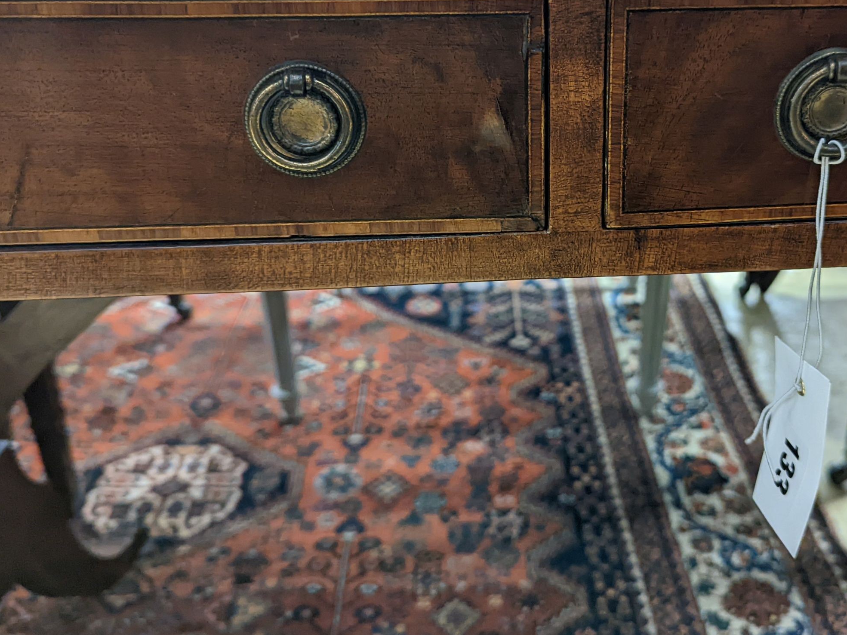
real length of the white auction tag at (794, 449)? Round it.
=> 8 cm
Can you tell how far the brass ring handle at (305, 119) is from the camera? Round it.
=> 34 cm
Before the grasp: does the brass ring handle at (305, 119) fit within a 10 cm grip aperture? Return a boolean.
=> true
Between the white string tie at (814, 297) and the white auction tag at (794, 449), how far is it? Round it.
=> 6 cm
